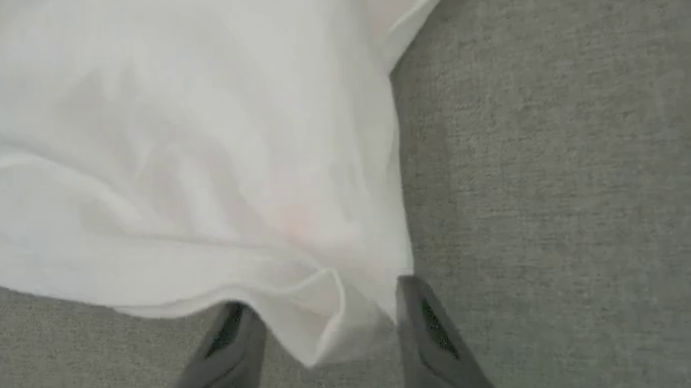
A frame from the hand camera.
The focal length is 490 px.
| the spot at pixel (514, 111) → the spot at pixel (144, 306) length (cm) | 11.4 |
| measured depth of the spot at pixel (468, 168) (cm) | 13.2 |
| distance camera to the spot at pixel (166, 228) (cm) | 14.3 |
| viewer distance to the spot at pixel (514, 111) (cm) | 13.1 |
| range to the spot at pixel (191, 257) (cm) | 13.1 |
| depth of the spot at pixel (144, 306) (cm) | 13.5 |
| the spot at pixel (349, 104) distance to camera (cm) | 12.8 |
